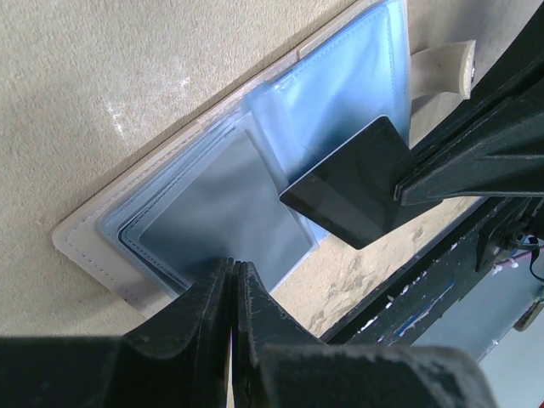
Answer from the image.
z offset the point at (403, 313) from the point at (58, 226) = 234 mm
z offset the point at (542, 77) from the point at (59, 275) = 29 mm
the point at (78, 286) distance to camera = 122 mm
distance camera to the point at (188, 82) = 114 mm
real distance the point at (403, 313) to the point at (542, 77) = 247 mm
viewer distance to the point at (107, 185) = 113 mm
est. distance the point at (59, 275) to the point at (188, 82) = 76 mm
